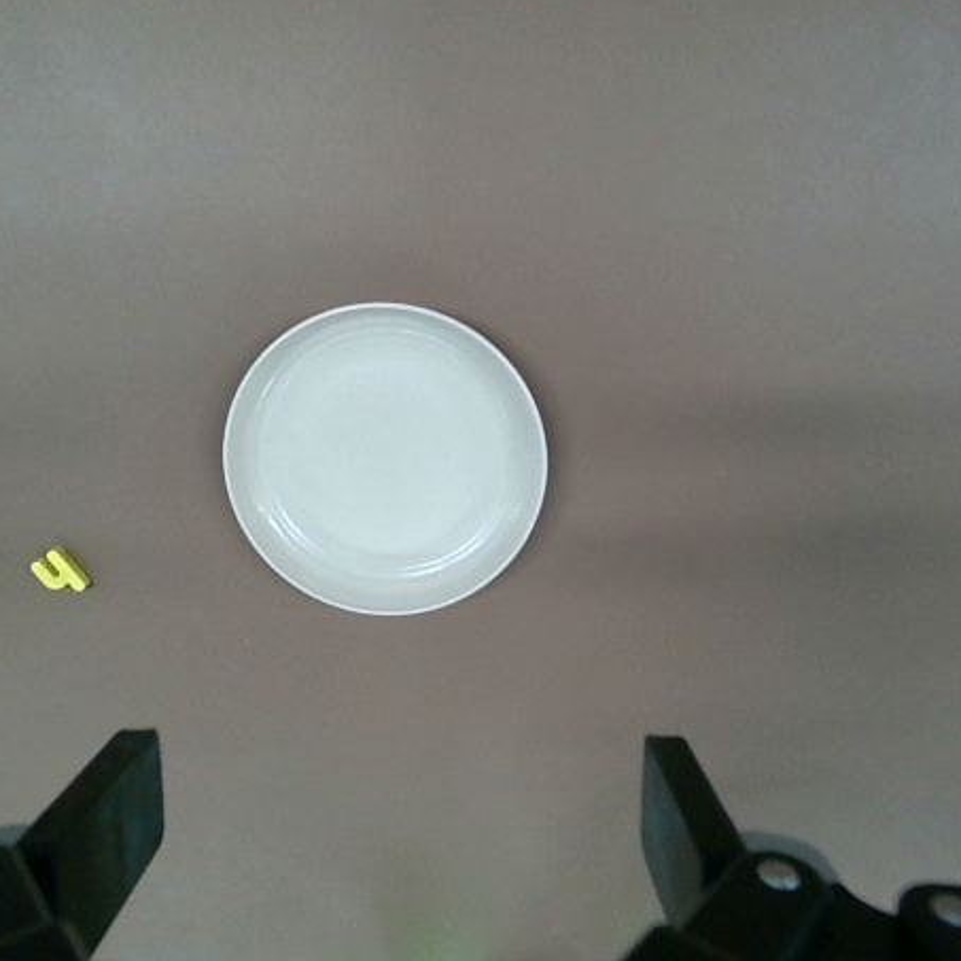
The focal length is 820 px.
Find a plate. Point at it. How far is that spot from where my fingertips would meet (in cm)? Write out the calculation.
Where the fingertips would meet: at (409, 754), depth ≈ 16.4 cm
Plate: at (385, 446), depth ≈ 52.3 cm
Forward = object depth - fingertip depth = 52.3 - 16.4 = 35.9 cm
Right of the fingertips ≈ -3.9 cm
Down from the fingertips ≈ -6.5 cm
Straight-line distance = √(forward² + right² + down²) = √(35.9² + (-3.9)² + (-6.5)²) = 36.7 cm
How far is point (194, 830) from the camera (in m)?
0.608
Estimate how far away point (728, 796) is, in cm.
58.9
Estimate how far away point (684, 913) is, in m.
0.118
